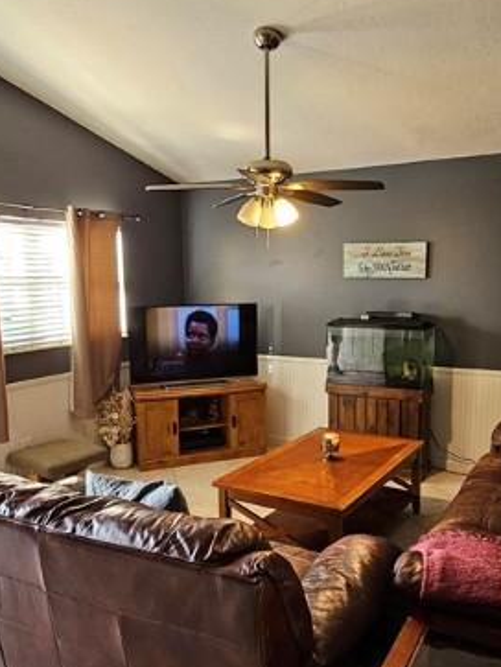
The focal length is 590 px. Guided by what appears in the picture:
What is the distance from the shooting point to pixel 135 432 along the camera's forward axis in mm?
4596

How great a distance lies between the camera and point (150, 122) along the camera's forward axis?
426 centimetres

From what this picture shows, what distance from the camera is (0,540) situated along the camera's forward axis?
1547mm

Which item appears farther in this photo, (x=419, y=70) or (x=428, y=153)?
(x=428, y=153)

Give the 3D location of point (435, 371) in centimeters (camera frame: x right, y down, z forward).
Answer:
(141, 29, 438)

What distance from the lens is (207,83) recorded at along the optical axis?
3532 mm

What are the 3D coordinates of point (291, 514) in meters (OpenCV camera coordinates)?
(0.22, 0.92, 2.94)

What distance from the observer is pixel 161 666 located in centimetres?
137

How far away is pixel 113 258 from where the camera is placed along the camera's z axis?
4.67 metres

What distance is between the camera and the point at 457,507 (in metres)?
2.56

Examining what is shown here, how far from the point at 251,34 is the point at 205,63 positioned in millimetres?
437

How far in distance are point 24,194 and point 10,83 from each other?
0.69 metres

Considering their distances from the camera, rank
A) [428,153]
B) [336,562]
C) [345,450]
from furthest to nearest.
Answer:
[428,153] → [345,450] → [336,562]

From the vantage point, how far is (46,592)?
1.50 m

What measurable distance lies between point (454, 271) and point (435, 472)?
4.91 feet

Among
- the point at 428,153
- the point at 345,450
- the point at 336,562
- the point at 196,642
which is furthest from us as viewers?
the point at 428,153

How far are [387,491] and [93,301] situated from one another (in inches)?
99.5

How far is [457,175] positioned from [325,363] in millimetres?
1752

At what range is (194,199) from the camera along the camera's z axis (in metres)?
5.37

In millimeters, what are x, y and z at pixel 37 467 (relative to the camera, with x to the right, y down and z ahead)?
(-1327, 847, 3777)

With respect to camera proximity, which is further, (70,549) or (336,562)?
(336,562)

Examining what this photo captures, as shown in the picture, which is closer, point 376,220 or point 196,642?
point 196,642

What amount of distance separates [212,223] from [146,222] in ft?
1.93
